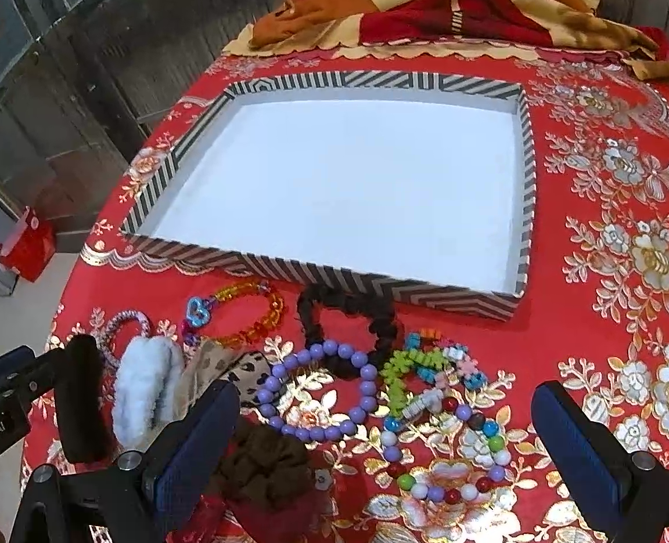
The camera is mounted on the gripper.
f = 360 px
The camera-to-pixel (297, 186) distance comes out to 0.299m.
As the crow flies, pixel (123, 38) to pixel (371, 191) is 1.020m.
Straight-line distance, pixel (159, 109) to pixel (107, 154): 0.315m.
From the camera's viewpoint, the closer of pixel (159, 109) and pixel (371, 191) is pixel (371, 191).
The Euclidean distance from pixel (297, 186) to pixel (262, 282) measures 0.095m.
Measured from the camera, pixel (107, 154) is 1.103m away.
